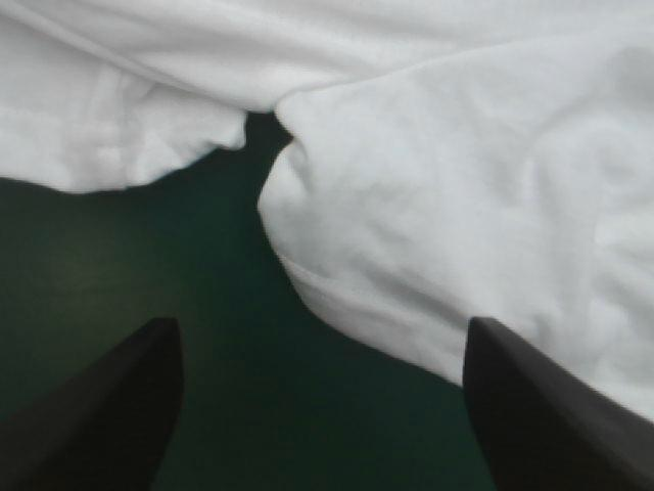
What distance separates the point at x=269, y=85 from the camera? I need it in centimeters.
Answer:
The camera is 15.0 centimeters from the point at x=269, y=85.
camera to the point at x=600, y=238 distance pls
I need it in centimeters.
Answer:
It's about 17.1 centimeters away.
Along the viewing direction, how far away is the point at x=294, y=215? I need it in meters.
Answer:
It's about 0.157 meters away.
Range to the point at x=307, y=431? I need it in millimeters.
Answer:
Its depth is about 177 millimeters.
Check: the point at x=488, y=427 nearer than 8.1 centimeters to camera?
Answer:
no
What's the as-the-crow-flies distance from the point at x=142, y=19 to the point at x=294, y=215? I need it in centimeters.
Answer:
Looks like 6.9 centimeters.
